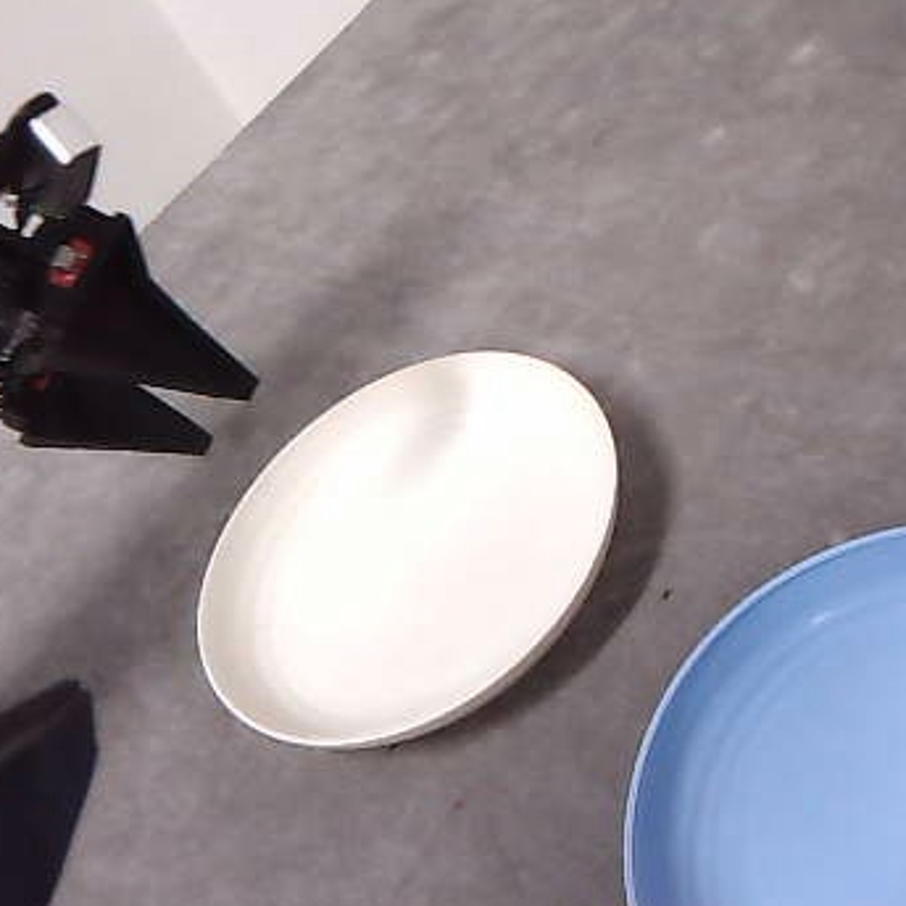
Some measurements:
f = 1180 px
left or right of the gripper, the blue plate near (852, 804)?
Right.
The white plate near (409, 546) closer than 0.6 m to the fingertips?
Yep.
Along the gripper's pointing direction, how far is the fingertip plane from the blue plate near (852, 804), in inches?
7.7 in.
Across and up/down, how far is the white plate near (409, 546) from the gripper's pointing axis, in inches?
2.1 in to the left / 6.5 in down.
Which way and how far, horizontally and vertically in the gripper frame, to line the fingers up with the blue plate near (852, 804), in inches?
3.9 in to the right / 6.6 in down.
